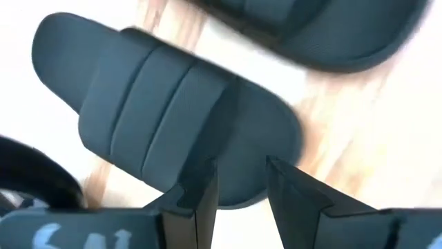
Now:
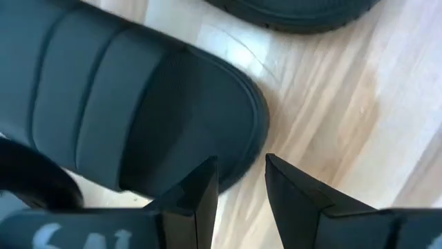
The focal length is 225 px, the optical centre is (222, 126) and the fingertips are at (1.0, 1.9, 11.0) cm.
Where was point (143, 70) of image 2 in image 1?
[209, 96]
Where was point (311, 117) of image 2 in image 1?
[338, 140]
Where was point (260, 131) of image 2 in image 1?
[293, 150]
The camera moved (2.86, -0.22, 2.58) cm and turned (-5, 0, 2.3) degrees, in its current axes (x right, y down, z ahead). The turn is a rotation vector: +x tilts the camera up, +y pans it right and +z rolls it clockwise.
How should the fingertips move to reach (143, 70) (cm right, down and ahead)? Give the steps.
Same point in image 1: (209, 96)
Lens distortion: small
Without the rotation = (209, 96) rotated by (5, 0, -2.3) degrees = (207, 76)
Disparity in x = 207 - 143 = 64 px
Pixels from centre = 207 - 222 = -15 px
Depth = (focal length × move right - pixels from centre × move ahead) / disparity = (225 × 2.86 - (-15) × 2.58) / 64 = (643.5 - (-38.7)) / 64 = 682.2 / 64 = 10.7 cm
Right of the camera = (x - centre x) × depth / focal length = (143 - 222) × 10.7 / 225 = -3.8 cm
Down from the camera = (y - centre y) × depth / focal length = (70 - 126) × 10.7 / 225 = -2.7 cm
Offset = (right, down, depth) - fingertips = (-3.8, -2.7, 10.7) - (1.0, 1.9, 11.0) = (-4.8, -4.6, -0.3) cm
Between the fingers? no
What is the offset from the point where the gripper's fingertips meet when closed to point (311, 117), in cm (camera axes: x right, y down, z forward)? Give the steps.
Same point in image 1: (338, 140)
Lens distortion: small
Without the rotation = (338, 140) rotated by (5, 0, -2.3) degrees = (338, 116)
Disparity in x = 338 - 311 = 27 px
Pixels from centre = 338 - 222 = 116 px
Depth = (focal length × move right - pixels from centre × move ahead) / disparity = (225 × 2.86 - 116 × 2.58) / 27 = (643.5 - 299.28) / 27 = 344.22 / 27 = 12.7 cm
Right of the camera = (x - centre x) × depth / focal length = (311 - 222) × 12.7 / 225 = 5.0 cm
Down from the camera = (y - centre y) × depth / focal length = (117 - 126) × 12.7 / 225 = -0.5 cm
Offset = (right, down, depth) - fingertips = (5.0, -0.5, 12.7) - (1.0, 1.9, 11.0) = (4.0, -2.4, 1.7) cm
Between the fingers? no
